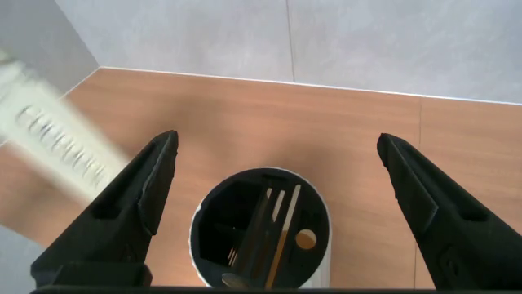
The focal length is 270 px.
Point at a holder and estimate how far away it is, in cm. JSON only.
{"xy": [196, 239], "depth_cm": 27.7}
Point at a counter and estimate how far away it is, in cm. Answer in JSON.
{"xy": [351, 122], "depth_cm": 63.8}
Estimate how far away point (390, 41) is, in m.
0.550
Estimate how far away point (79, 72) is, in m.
0.940
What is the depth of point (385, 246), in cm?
42.9
